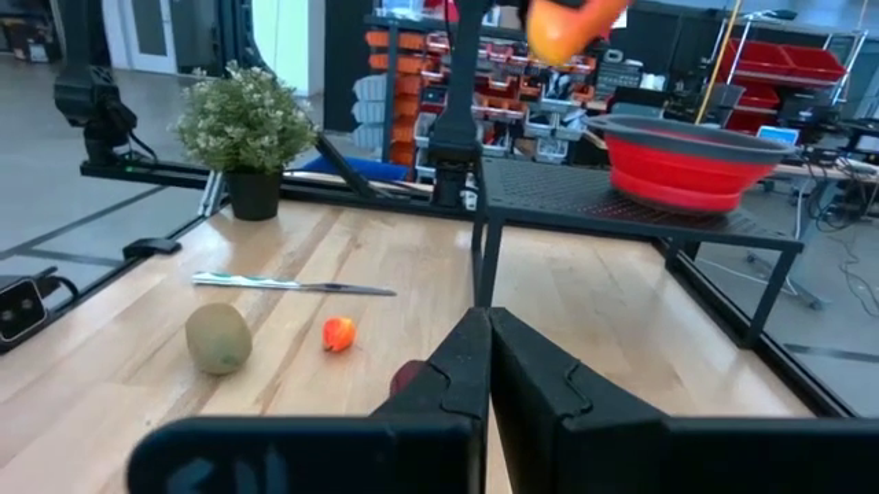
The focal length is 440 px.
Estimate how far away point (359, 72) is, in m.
3.97
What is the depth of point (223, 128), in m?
0.57
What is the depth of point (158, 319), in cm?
43.2
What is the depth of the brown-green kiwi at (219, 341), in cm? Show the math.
True span ≈ 6.1 cm
Edge pixels: (205, 305), (230, 370)
Apparent span = √((230 - 205)² + (370 - 305)²) = 70 px
Depth = focal length × true span / apparent span = 440 × 6.1 / 70 = 38.3 cm
